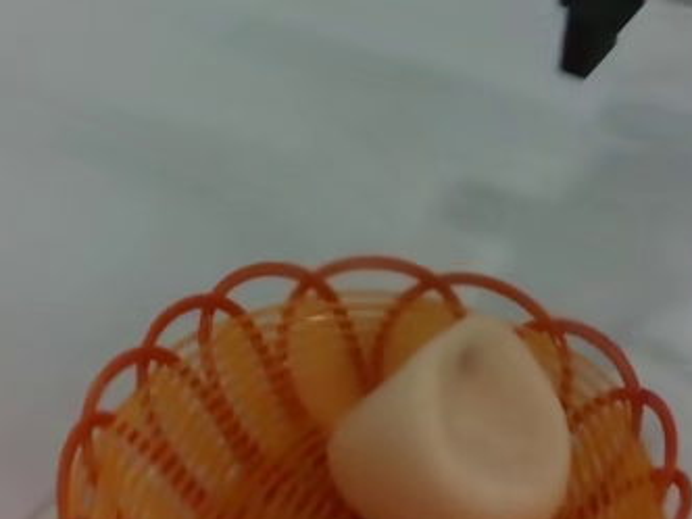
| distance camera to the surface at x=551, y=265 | 19.5 in |
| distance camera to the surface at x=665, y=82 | 27.9 in |
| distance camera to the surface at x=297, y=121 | 22.2 in |
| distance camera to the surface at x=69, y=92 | 21.4 in |
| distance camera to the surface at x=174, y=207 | 18.6 in |
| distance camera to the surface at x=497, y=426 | 12.2 in |
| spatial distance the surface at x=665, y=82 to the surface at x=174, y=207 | 13.6 in |
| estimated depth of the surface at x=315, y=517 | 12.4 in |
